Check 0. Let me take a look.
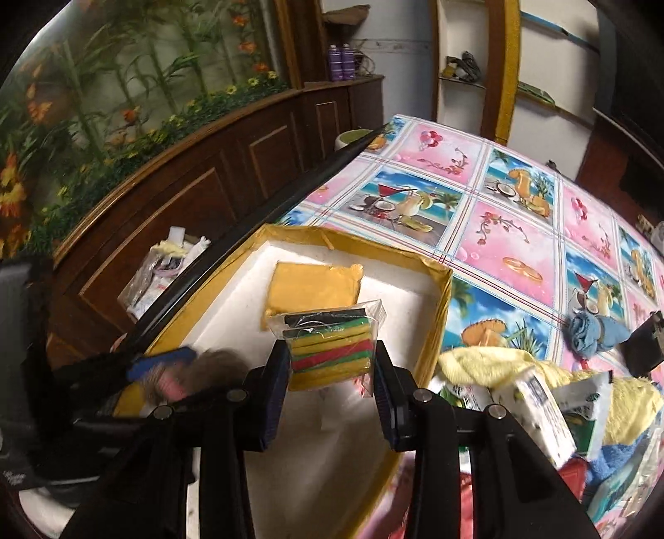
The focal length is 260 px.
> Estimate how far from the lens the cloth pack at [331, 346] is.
115 millimeters
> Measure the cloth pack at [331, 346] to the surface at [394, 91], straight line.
1650 millimeters
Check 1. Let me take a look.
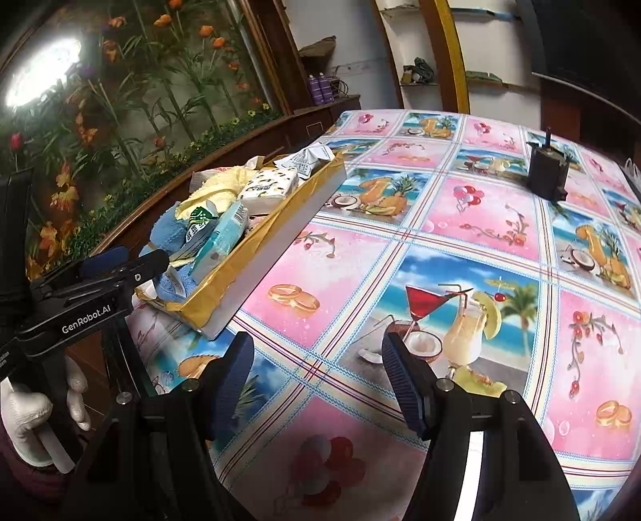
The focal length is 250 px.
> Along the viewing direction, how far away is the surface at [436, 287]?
172 millimeters
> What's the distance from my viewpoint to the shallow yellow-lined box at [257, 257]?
214 millimeters
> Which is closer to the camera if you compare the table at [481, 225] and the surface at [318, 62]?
The table at [481, 225]
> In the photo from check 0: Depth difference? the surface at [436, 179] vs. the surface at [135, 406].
174 millimeters
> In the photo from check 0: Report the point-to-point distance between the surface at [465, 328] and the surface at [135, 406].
283 millimeters
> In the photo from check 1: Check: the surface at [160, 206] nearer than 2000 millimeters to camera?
Yes
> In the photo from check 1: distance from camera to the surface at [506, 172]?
256 millimeters
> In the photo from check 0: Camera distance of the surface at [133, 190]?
593 millimeters
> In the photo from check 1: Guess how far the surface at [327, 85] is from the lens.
1221 millimeters
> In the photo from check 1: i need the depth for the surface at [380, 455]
103 millimeters
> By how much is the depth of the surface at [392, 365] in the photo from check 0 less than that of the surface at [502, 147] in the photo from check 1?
223 millimeters
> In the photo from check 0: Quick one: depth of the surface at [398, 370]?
91 millimeters
